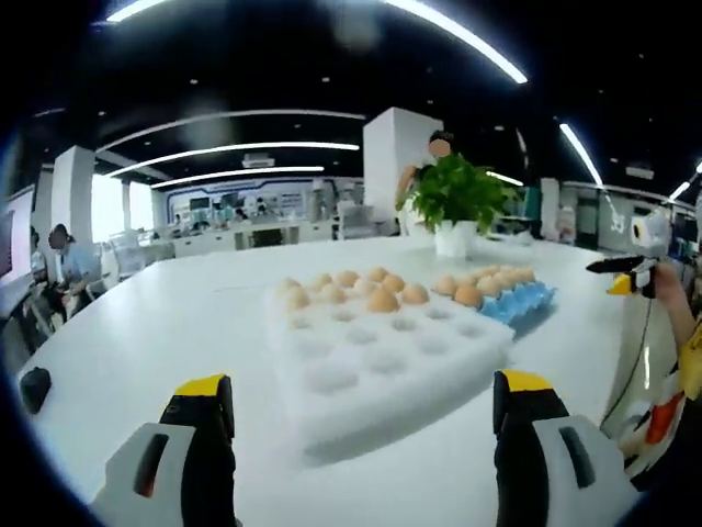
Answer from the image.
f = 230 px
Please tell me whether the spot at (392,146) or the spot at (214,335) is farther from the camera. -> the spot at (392,146)
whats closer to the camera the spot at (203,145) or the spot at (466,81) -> the spot at (466,81)
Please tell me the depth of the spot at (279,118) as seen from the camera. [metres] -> approximately 3.24 m
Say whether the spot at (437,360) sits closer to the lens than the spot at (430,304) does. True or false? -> true
